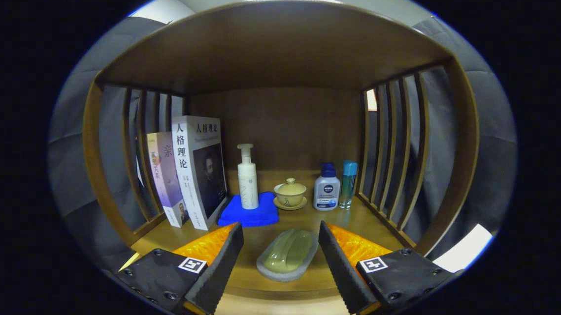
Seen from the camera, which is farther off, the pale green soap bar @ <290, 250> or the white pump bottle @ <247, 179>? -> white pump bottle
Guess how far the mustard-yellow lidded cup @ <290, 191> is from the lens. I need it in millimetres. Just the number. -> 370
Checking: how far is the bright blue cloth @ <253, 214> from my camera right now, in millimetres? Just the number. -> 328
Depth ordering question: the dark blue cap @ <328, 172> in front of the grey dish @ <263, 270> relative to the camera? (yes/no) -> No
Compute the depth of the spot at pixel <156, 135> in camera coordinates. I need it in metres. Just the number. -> 0.236
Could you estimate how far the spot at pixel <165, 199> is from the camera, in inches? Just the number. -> 10.3
